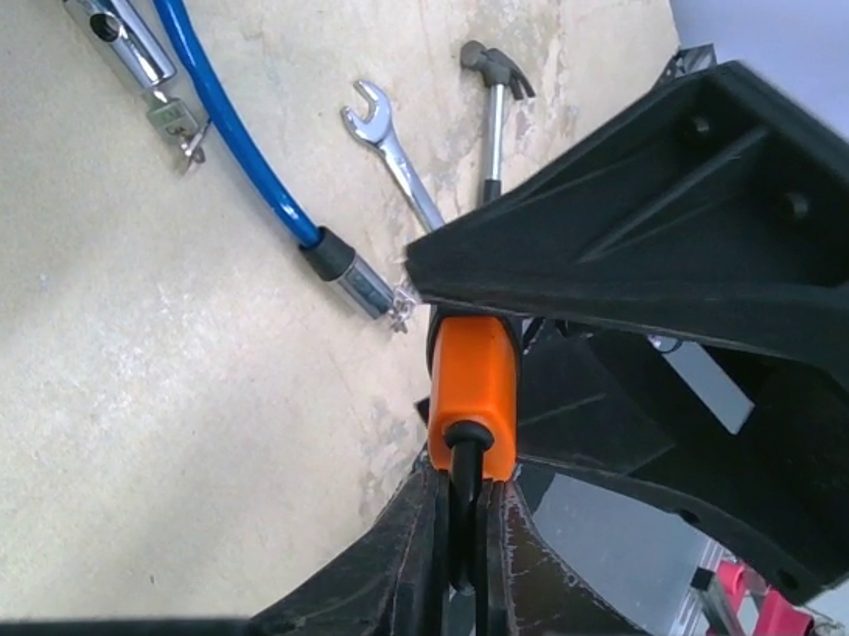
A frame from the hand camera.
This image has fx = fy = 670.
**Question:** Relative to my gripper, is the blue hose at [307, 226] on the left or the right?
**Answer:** left

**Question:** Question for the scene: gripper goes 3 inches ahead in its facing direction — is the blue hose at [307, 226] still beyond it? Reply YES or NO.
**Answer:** YES

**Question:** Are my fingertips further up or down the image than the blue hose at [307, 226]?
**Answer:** down

